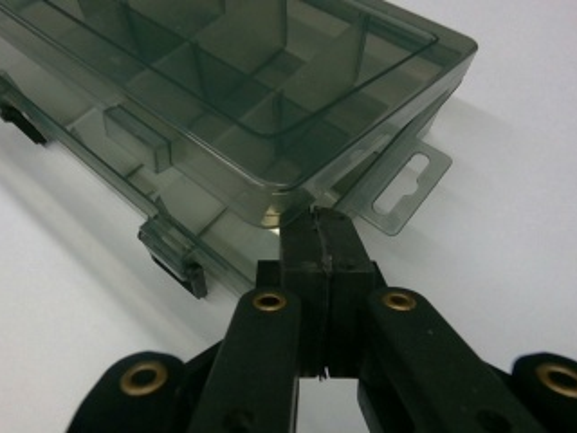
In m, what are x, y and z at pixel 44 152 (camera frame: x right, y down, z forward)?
(-0.121, -0.032, 0.190)

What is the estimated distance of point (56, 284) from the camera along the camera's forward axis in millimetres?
156

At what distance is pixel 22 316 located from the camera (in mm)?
149

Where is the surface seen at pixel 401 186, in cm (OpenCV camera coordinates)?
(4.0, -1.1, 14.1)

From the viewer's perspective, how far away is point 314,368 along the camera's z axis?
3.19 inches

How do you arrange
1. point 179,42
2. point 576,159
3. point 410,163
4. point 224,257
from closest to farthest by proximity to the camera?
point 224,257
point 410,163
point 179,42
point 576,159

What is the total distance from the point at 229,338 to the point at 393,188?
3.75 inches

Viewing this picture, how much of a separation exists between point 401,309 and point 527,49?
0.735ft

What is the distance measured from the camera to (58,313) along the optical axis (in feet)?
0.494

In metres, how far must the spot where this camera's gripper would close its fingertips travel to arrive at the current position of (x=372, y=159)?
0.044

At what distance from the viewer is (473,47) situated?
0.521 feet

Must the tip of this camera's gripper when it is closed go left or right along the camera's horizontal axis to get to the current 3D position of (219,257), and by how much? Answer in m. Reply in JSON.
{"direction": "left", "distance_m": 0.028}

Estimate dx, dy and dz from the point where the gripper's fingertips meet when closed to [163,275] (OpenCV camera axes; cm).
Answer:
(-5.7, 1.6, 4.6)

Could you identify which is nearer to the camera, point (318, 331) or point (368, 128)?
point (318, 331)

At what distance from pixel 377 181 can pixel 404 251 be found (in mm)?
43

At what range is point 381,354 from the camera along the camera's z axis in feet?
0.217

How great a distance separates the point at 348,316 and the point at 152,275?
10.4 centimetres

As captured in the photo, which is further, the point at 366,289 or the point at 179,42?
the point at 179,42

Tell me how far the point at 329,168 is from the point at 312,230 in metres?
0.017

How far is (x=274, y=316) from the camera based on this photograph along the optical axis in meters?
0.069

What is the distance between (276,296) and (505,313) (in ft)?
0.387

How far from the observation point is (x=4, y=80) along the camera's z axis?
158 mm

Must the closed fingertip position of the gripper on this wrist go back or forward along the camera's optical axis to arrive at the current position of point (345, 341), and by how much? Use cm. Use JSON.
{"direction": "back", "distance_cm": 3.2}

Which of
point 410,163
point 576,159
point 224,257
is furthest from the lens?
point 576,159

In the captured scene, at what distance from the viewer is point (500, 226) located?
171 mm

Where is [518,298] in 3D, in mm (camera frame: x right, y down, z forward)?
(90, 32, 155)
